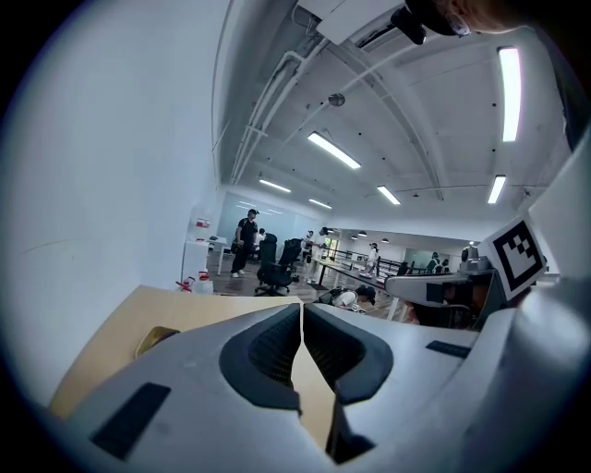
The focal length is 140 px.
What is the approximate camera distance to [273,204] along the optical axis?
16.917ft

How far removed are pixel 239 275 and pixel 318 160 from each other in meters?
3.793

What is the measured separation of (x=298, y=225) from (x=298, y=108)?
385.4 cm

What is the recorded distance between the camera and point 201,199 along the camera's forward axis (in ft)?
6.360

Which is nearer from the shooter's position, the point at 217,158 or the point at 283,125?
the point at 217,158

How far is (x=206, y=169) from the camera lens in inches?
63.85

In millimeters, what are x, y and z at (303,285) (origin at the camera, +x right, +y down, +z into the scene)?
(172, 1229, 3404)

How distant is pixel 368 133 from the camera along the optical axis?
235.3 cm

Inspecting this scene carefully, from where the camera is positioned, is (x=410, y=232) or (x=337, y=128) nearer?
(x=337, y=128)

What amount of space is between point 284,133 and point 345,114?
1549 mm

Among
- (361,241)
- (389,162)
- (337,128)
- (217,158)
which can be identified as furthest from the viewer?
(361,241)

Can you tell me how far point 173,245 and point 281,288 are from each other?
227.4cm

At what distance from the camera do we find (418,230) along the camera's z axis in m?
3.614

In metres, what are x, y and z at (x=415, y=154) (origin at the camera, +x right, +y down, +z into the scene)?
(2.697, -1.864, 2.328)

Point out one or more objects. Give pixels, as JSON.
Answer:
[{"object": "yellow tray", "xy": [154, 340]}]

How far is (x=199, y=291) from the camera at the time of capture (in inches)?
52.21

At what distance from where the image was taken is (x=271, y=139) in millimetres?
3278

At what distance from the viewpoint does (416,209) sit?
3721 mm
